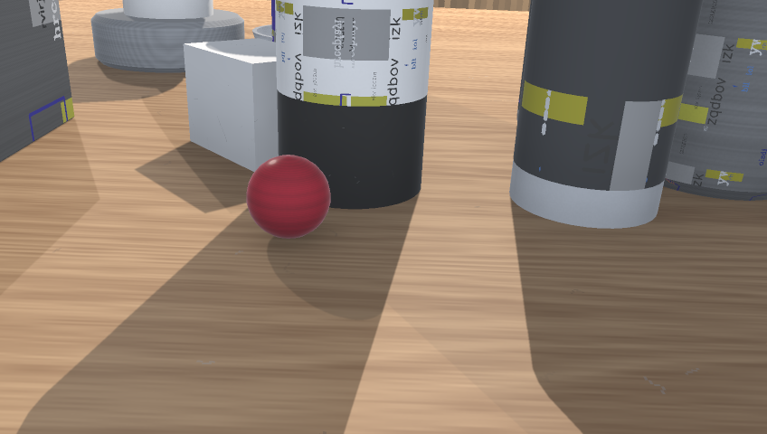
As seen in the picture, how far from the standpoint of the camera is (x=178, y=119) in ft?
1.202

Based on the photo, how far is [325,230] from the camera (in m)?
0.239

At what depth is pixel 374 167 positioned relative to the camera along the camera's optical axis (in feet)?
0.830

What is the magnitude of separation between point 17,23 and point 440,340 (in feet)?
0.811

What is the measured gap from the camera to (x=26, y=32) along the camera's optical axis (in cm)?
30.8

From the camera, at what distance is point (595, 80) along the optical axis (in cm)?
23.1

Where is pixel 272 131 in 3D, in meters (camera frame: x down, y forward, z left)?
(-0.037, 0.291, 0.048)

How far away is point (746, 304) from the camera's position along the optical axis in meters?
0.201

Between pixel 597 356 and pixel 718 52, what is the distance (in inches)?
6.07

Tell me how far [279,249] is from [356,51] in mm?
74

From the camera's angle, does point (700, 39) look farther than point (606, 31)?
Yes

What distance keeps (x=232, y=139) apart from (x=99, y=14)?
27.0cm

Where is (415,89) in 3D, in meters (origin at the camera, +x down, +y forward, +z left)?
(-0.048, 0.252, -0.012)

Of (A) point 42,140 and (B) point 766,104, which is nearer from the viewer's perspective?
(B) point 766,104

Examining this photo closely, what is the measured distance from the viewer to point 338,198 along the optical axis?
10.08 inches

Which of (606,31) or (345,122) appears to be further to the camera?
(345,122)

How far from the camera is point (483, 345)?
17.5 centimetres

